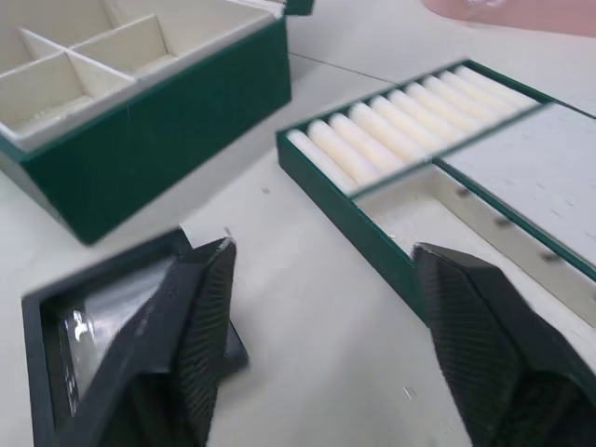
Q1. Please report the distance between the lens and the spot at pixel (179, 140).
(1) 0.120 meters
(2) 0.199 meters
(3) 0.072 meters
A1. 2

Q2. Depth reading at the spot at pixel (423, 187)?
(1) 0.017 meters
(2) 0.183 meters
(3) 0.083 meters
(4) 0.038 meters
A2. 2

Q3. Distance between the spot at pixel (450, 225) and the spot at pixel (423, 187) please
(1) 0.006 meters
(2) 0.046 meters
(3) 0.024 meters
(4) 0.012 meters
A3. 3

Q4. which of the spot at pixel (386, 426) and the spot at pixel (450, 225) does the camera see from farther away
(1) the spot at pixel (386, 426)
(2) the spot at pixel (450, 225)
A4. 2

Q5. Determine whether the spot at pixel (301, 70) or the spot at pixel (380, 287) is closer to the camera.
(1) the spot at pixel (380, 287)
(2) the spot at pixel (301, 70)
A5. 1

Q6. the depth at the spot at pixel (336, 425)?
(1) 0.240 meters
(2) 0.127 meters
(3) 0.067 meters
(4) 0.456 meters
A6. 2

